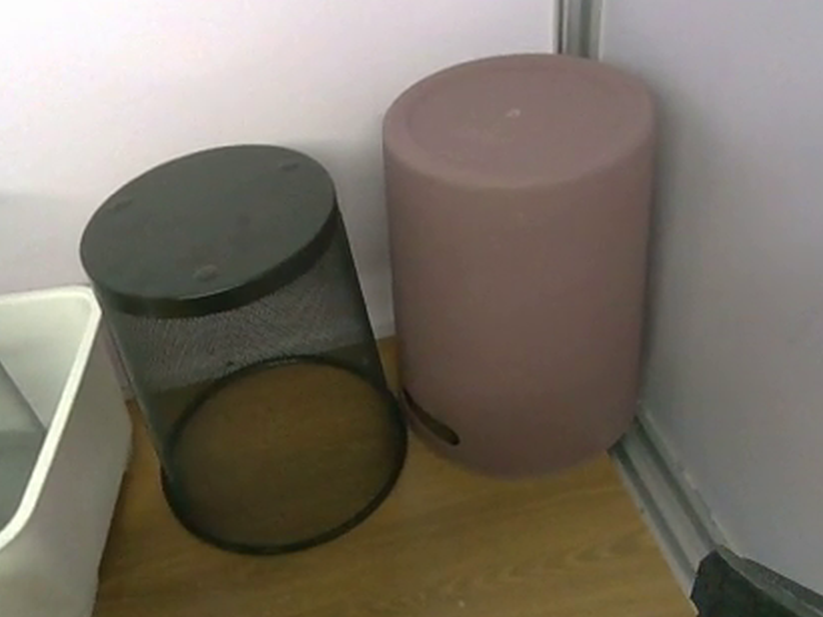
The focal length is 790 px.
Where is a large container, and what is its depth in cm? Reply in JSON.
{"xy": [515, 153], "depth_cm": 51.4}
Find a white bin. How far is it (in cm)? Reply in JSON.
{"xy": [23, 583], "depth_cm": 54.9}
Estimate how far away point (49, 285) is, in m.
0.753
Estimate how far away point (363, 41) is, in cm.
64.9
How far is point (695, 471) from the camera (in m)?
0.661
